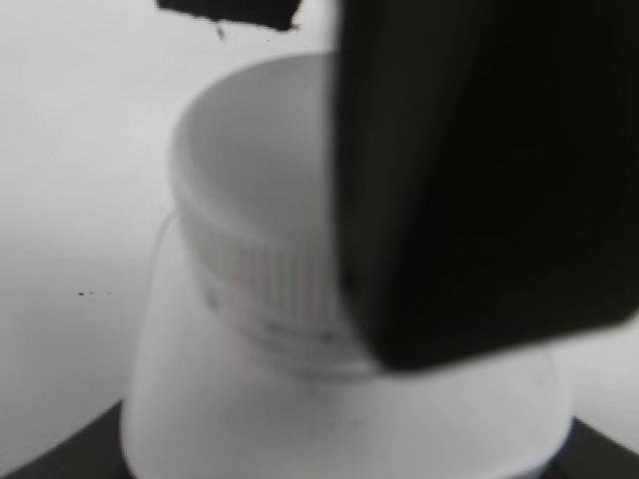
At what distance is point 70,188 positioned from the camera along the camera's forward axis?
0.185 metres

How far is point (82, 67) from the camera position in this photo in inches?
9.22

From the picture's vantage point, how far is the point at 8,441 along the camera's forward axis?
120 mm

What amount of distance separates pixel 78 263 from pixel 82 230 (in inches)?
0.59

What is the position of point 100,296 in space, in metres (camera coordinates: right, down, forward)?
(-0.071, 0.023, 0.156)

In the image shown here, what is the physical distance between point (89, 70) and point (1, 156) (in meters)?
0.066

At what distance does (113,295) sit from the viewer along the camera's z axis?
0.517 feet

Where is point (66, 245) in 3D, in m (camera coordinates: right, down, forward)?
(-0.087, 0.007, 0.167)

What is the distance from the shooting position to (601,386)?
0.167 metres

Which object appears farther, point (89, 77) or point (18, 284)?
point (89, 77)

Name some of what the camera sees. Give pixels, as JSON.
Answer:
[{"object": "cap", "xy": [251, 230]}]

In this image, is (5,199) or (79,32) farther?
(79,32)

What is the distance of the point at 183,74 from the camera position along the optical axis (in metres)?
0.246

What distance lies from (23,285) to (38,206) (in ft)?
0.115

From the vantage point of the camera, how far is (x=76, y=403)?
133 millimetres

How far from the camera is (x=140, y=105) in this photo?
22.5 cm

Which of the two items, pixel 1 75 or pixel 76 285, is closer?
pixel 76 285

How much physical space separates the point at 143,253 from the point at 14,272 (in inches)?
1.51
